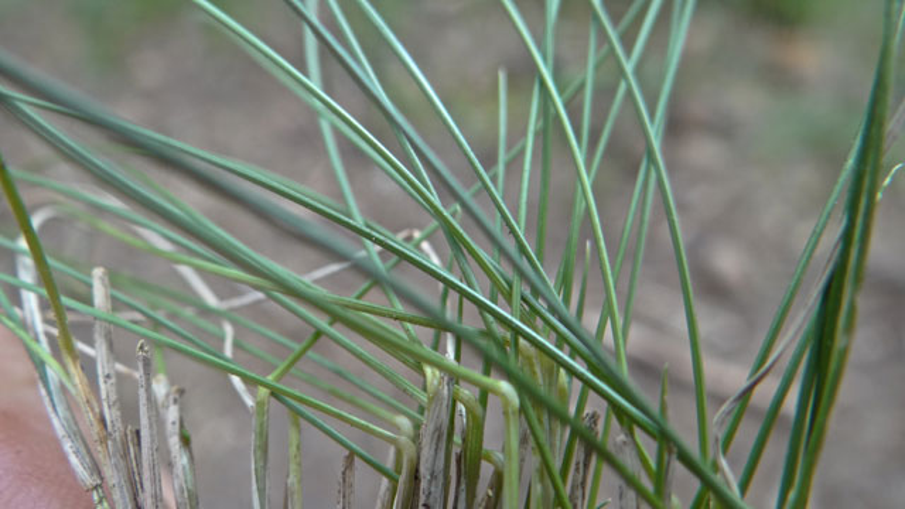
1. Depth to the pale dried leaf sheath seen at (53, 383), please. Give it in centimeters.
14 cm.
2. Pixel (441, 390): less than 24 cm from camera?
Yes.
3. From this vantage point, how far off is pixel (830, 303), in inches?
4 in.
